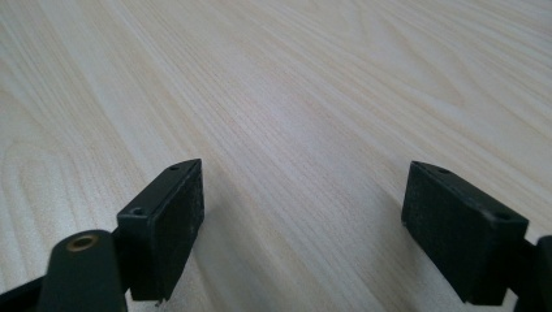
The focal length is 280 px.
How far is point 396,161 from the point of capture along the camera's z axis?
0.380 ft

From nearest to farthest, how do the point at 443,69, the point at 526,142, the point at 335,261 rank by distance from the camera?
the point at 335,261, the point at 526,142, the point at 443,69

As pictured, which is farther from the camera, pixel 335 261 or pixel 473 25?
pixel 473 25

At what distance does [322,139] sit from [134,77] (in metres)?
0.096

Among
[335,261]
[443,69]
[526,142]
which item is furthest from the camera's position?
[443,69]

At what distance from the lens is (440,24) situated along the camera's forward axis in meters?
0.160

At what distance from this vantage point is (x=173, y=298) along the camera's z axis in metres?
0.091

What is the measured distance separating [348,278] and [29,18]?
0.709ft

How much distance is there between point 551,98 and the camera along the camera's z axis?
0.133 metres

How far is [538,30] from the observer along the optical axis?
0.156 meters

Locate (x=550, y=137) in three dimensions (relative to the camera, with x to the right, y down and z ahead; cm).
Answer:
(11.9, -0.8, 12.2)

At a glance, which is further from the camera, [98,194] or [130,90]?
[130,90]

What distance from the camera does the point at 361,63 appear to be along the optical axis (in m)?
0.144

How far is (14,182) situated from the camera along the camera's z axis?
0.365ft

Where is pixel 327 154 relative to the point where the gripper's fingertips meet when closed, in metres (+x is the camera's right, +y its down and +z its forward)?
(0.013, -0.007, 0.005)

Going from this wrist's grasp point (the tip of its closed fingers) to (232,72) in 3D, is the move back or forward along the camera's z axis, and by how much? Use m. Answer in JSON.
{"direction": "forward", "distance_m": 0.028}

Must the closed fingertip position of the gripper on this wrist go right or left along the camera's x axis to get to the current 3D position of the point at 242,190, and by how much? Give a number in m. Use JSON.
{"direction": "left", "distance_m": 0.021}

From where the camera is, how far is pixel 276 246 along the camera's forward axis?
0.099m

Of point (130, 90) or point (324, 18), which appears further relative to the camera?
point (324, 18)

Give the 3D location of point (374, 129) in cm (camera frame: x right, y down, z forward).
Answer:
(4.3, -1.2, 12.4)

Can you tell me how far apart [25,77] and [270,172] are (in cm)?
13.2

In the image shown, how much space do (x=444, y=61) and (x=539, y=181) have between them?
0.070 metres

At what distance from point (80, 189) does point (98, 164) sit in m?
0.012

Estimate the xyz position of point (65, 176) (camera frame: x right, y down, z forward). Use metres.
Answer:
(-0.084, 0.008, 0.113)

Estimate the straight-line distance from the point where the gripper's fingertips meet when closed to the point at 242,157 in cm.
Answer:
2.3

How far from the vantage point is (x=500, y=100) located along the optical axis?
0.132 meters

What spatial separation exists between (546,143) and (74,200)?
7.63 inches
